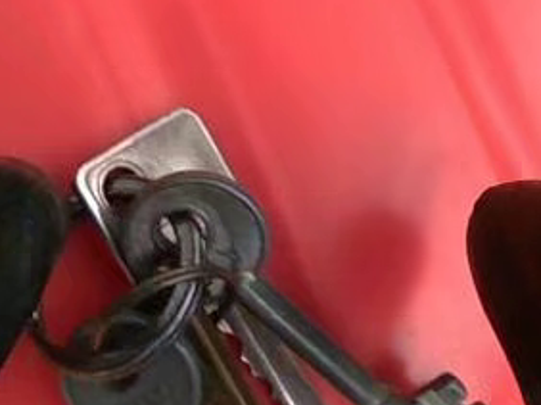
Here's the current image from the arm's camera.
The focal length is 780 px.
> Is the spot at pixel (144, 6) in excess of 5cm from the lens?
yes
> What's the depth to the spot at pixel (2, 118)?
Approximately 10.5cm.
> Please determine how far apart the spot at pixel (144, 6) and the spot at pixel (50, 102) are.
It comes to 2.1cm.
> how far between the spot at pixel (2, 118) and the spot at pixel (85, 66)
1.4cm
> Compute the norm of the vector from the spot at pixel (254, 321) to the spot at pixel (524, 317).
3.4cm or so.
